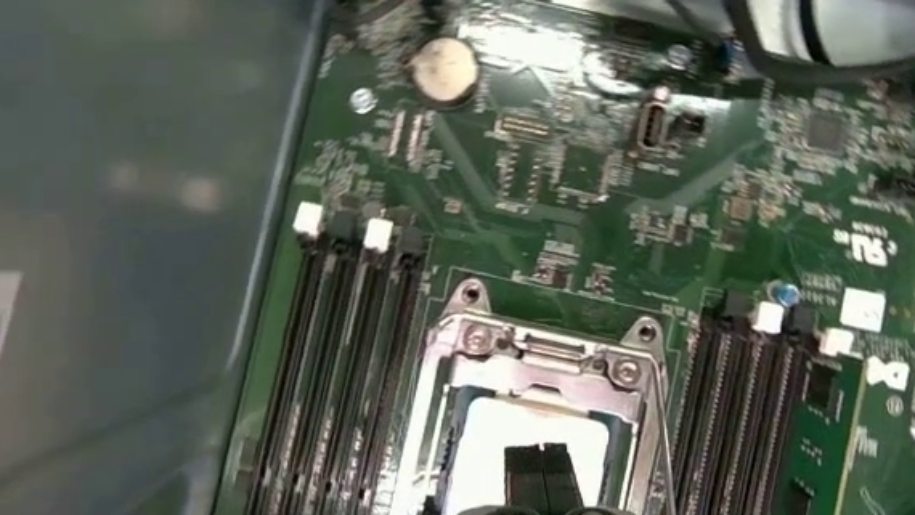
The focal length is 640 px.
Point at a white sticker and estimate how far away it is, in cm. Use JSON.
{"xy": [861, 305], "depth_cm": 20.0}
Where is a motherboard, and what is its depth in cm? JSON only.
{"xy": [567, 230], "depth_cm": 20.0}
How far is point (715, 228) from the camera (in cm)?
20.1
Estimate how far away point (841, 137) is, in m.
0.203
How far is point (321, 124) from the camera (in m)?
0.200
